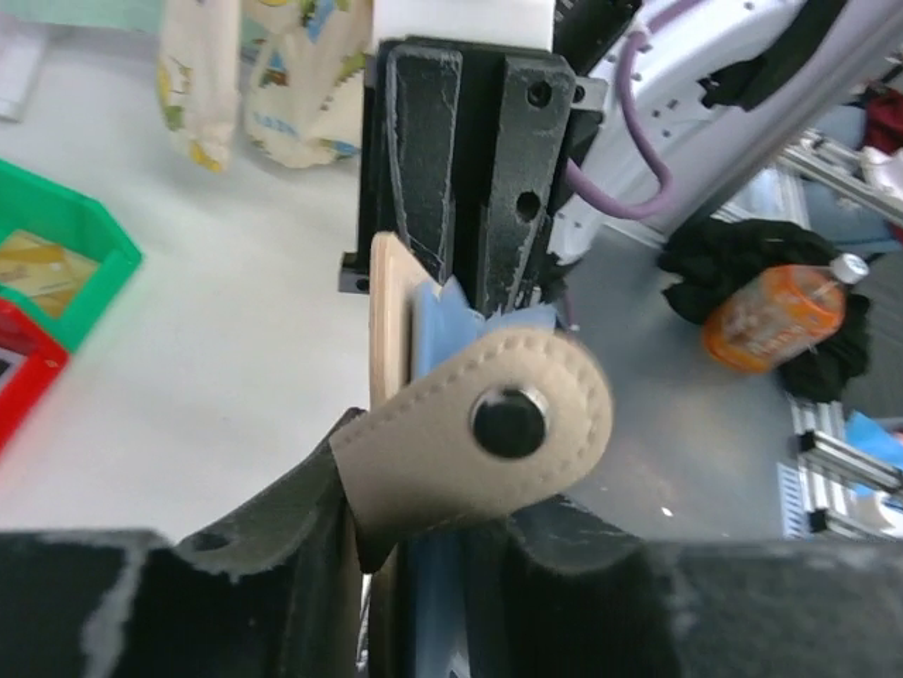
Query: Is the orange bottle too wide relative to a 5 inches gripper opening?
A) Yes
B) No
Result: B) No
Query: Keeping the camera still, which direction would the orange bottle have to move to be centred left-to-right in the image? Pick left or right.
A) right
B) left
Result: B) left
